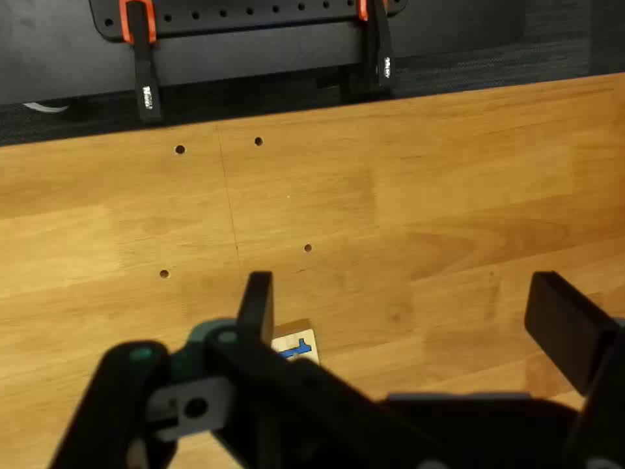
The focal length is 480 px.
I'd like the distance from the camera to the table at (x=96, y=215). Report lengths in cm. About 49.5 cm.
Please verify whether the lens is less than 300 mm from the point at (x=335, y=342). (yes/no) No
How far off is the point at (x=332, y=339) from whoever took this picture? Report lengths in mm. Maybe 587 mm.
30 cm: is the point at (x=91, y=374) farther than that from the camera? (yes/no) Yes
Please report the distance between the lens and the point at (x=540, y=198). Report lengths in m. It's about 0.622 m away.
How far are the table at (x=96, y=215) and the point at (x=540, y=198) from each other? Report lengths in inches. They're about 21.1 in apart.
